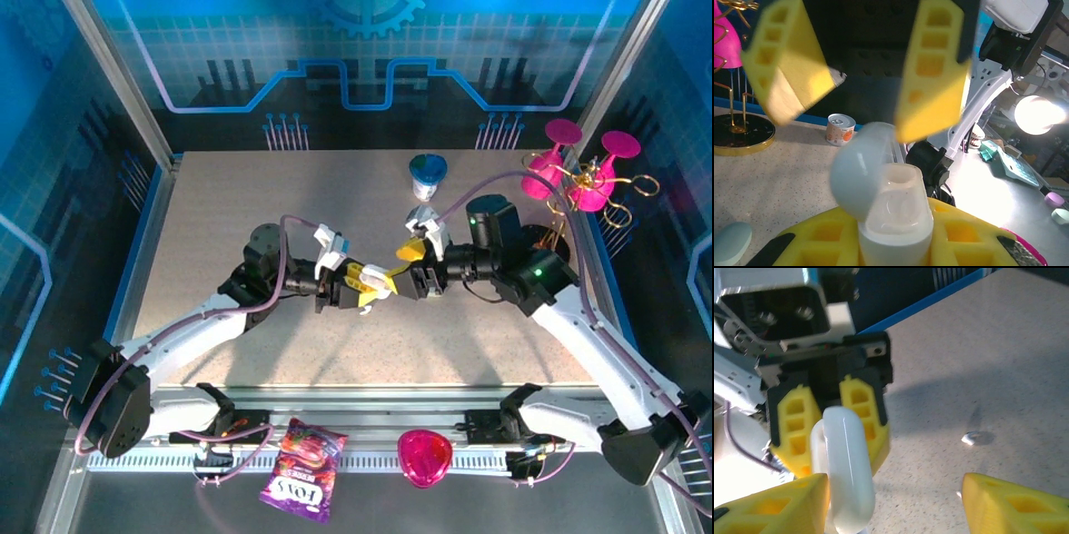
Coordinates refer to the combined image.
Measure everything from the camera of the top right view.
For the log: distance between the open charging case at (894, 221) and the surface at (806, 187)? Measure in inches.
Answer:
Roughly 16.9 in.
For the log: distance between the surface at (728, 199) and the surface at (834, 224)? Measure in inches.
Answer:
Roughly 16.1 in.
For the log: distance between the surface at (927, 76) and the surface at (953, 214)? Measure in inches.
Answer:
Roughly 2.0 in.
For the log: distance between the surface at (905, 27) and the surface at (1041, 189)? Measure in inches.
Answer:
Roughly 31.3 in.
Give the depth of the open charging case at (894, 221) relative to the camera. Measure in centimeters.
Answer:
Somewhere near 6.1 cm.
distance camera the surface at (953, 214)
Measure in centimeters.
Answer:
Close to 7.4 cm.
